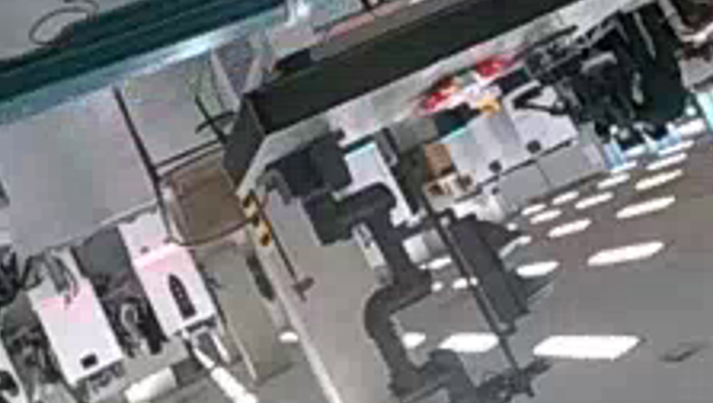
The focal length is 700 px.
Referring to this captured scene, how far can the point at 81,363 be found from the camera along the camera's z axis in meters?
5.526

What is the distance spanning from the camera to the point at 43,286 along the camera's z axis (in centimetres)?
545.3

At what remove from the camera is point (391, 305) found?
1753 mm

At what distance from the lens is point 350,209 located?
170.2 cm

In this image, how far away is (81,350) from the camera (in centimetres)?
553.4

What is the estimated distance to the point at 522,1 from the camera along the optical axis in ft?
5.127

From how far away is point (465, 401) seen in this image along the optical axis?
176.1 cm
